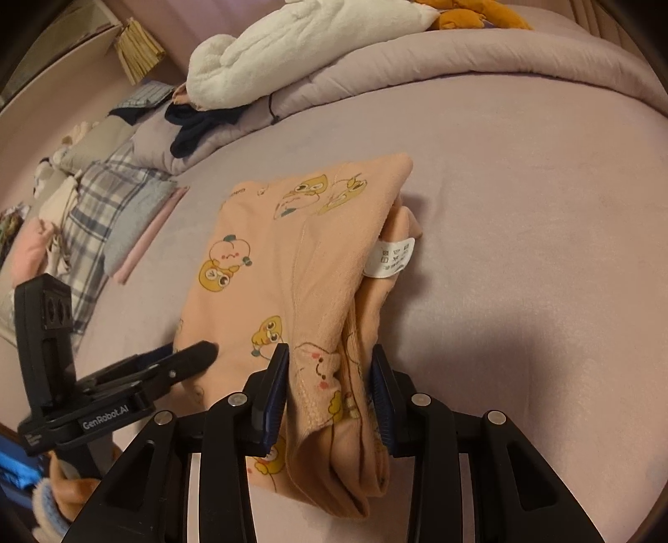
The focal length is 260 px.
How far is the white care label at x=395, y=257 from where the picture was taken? 0.111m
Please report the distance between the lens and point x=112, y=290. 0.457m
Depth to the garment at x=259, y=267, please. 0.173m
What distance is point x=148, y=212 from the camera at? 0.429m
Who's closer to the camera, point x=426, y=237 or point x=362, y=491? point x=362, y=491
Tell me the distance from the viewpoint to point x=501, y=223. 0.134m
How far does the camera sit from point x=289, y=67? 0.331m
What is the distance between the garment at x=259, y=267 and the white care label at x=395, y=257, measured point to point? 0.100m
